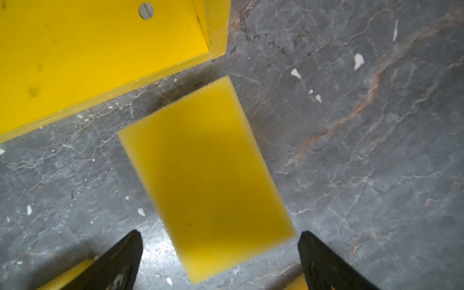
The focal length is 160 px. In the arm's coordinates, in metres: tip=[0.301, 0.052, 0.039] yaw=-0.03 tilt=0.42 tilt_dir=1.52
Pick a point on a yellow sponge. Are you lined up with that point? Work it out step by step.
Yellow sponge: pixel (192, 149)
Going straight down, the gripper lands at: (224, 238)
Offset right in the picture ≈ -0.018 m
Offset up in the picture ≈ 0.048 m
Picture right, in the arm's axes = (cos(yaw), sin(yaw)) = (cos(-0.03), sin(-0.03)) = (1.000, -0.030)
Picture up, in the arm's axes = (-sin(yaw), cos(yaw)) = (0.030, 1.000)
Move = offset right * picture right + offset up * picture up = -0.018 * (1.000, -0.030) + 0.048 * (0.030, 1.000) = (-0.017, 0.049) m
New position = tip + move = (0.301, 0.052) + (-0.017, 0.049) = (0.284, 0.101) m
Length of the move = sqrt((-0.017)^2 + 0.049^2) = 0.052 m
Lined up (within 0.02 m)? 0.052 >= 0.02, so no
